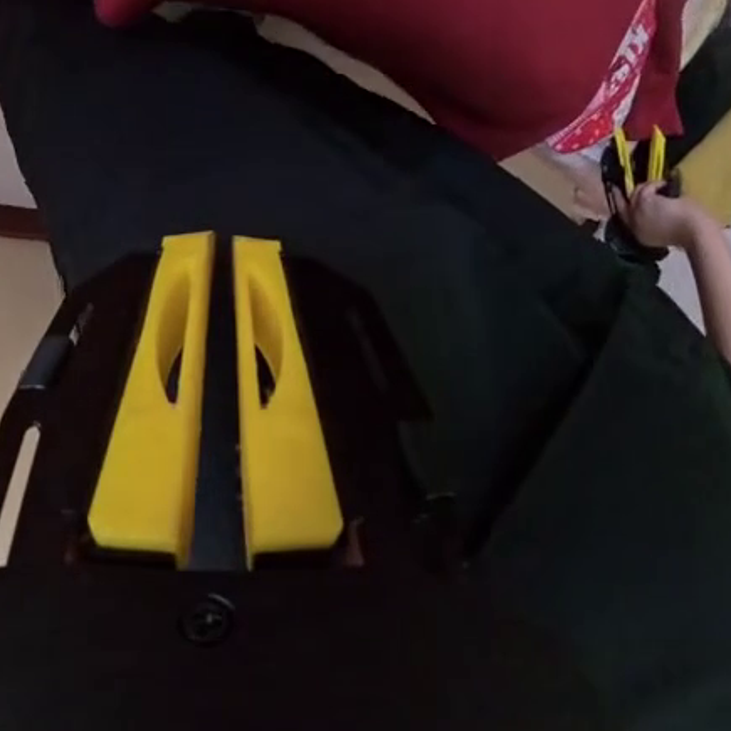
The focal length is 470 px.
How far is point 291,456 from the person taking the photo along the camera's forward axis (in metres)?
0.08

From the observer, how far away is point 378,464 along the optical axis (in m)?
0.08

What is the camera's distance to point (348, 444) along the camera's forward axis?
82mm

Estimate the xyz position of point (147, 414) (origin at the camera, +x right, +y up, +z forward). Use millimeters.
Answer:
(-36, -10, 75)

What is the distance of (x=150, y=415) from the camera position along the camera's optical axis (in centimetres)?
7.5

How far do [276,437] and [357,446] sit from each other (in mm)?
14

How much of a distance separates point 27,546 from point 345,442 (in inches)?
2.08

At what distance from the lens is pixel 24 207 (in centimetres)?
79.0

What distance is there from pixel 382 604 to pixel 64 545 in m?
0.04

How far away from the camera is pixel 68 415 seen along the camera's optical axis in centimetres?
7.0

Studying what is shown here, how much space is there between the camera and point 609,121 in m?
0.54

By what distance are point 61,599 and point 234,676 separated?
0.02m

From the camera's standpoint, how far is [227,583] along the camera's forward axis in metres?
0.06

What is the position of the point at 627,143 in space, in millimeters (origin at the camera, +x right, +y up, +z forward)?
(422, 302, 632)

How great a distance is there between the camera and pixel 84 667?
1.72 inches

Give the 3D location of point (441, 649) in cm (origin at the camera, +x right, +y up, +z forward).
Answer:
(1.1, -3.6, 5.7)
